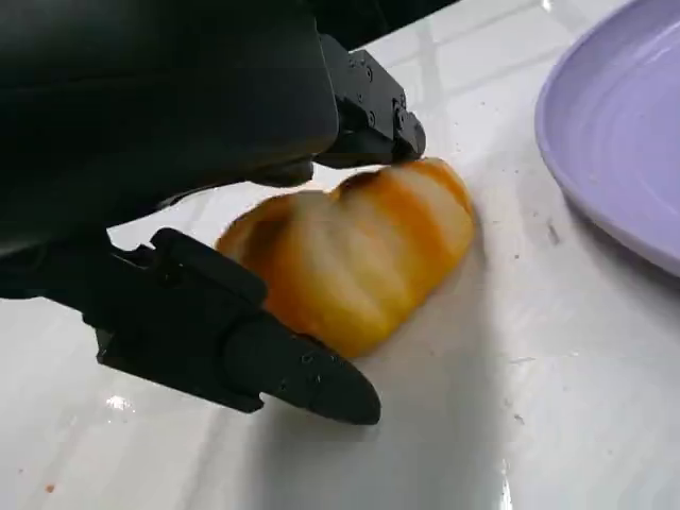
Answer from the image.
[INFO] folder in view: no
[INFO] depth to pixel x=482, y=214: 17.5 centimeters
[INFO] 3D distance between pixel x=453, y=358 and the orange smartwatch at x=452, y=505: not visible
